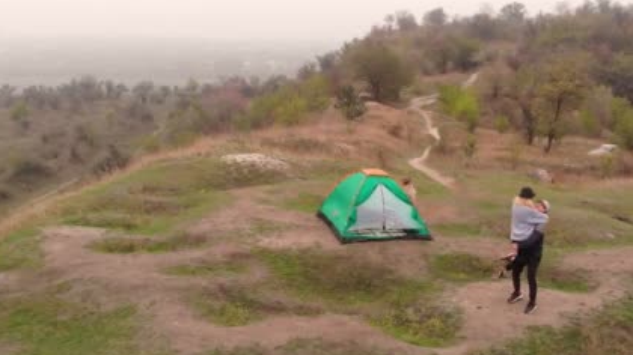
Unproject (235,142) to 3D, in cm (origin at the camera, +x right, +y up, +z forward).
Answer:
(-401, 177, 2963)

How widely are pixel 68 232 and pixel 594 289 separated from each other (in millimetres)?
12892

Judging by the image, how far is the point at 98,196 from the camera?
19167 mm

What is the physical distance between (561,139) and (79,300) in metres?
42.1

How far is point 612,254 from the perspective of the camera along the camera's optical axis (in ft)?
46.7

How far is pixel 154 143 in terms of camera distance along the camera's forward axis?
5971 centimetres

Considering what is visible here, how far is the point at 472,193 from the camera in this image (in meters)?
22.5

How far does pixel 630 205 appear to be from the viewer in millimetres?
21171

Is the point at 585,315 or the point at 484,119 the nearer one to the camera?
the point at 585,315

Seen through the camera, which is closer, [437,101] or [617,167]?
[617,167]

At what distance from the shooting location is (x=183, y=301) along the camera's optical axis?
11313 millimetres

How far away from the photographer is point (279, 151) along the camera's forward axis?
28.8 m

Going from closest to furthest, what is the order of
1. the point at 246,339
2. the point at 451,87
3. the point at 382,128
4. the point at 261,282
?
the point at 246,339, the point at 261,282, the point at 382,128, the point at 451,87

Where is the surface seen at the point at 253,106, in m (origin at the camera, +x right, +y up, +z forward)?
(-6.25, 7.20, 59.52)

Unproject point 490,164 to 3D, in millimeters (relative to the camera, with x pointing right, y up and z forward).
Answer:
(9893, 729, 32999)

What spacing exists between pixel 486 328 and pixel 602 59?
78618 mm

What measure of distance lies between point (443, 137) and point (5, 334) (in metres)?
36.4

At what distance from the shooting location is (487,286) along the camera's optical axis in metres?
12.4

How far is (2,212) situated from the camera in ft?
169

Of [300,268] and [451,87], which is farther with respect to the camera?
[451,87]

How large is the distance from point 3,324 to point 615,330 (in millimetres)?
11029

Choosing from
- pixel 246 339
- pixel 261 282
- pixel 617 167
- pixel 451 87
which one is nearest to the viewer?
pixel 246 339

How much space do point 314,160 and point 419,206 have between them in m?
8.46
